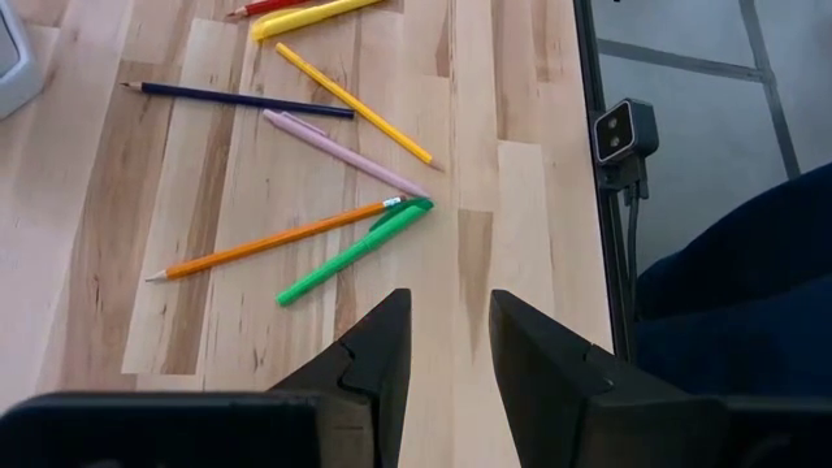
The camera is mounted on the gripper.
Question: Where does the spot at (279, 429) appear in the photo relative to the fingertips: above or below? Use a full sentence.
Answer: The spot at (279, 429) appears below the fingertips in the photo.

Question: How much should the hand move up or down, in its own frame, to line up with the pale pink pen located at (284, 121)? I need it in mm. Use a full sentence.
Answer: The up/down offset of the pale pink pen located at (284, 121) from the tool axis, in the end effector's frame, is 28 millimeters up.

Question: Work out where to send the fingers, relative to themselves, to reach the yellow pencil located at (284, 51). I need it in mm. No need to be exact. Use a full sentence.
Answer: Getting the fingertips onto the yellow pencil located at (284, 51) requires moving 125 millimeters left, 83 millimeters up and 289 millimeters forward.

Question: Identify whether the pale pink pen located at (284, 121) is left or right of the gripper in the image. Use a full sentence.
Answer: With the gripper as reference, the pale pink pen located at (284, 121) sits to the left.

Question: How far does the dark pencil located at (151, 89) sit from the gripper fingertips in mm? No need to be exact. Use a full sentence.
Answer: The straight-line distance between the gripper tips and the dark pencil located at (151, 89) is 329 millimeters.

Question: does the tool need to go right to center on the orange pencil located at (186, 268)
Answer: no

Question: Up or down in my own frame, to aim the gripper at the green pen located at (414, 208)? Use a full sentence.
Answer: In the gripper's frame, the vertical direction toward the green pen located at (414, 208) is down.

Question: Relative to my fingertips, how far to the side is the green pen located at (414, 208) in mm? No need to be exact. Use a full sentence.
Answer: Compared with the fingertips, the green pen located at (414, 208) sits off to the side by 15 millimeters left.

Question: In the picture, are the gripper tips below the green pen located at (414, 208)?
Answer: Yes.

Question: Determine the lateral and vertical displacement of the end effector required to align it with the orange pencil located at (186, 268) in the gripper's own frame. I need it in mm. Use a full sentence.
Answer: The sideways and vertical offset from the gripper's axis to the orange pencil located at (186, 268) is 173 millimeters left and 64 millimeters down.

